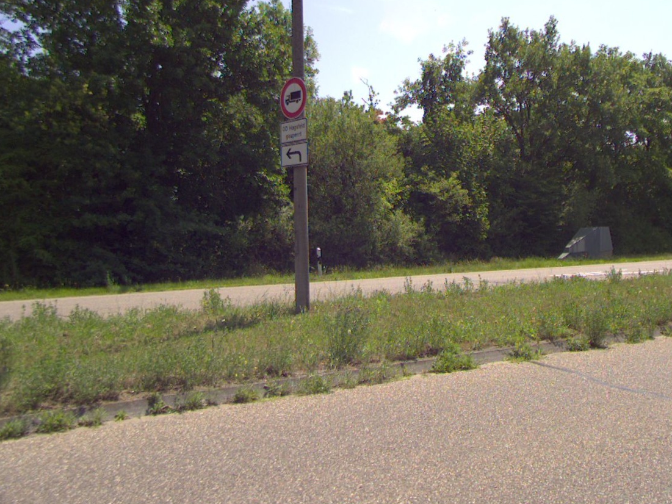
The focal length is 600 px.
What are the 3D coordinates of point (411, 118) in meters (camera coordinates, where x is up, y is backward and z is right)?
(7.66, -35.30, 4.50)

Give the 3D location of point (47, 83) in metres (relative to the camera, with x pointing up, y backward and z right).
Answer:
(4.61, -17.06, -8.18)

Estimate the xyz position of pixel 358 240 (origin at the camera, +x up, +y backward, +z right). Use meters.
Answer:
(0.46, -24.75, 0.94)

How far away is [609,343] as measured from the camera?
7301 millimetres

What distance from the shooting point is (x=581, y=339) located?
23.9 ft

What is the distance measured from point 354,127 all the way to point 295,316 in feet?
57.8

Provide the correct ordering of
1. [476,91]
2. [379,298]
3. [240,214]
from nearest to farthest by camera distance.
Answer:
[379,298], [240,214], [476,91]

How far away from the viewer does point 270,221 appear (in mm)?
22782

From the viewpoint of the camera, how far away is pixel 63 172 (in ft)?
67.1

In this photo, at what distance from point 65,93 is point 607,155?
32.7m

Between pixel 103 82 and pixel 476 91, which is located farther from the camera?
pixel 476 91

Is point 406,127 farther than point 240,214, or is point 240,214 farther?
point 406,127

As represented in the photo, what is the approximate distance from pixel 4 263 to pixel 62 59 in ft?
19.3

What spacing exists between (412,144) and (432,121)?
1578 millimetres

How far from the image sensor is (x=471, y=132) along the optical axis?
30.6m

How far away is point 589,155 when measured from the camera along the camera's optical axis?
107 feet

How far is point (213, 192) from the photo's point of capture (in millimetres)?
23156

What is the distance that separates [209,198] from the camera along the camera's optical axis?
2351 cm

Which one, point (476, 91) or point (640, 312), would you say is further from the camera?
point (476, 91)

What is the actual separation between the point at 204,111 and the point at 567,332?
1928cm

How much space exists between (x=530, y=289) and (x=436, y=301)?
2.51 m

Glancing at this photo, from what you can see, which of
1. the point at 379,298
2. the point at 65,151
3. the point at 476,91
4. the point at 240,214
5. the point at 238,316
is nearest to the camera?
the point at 238,316

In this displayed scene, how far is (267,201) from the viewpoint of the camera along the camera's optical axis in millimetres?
22647
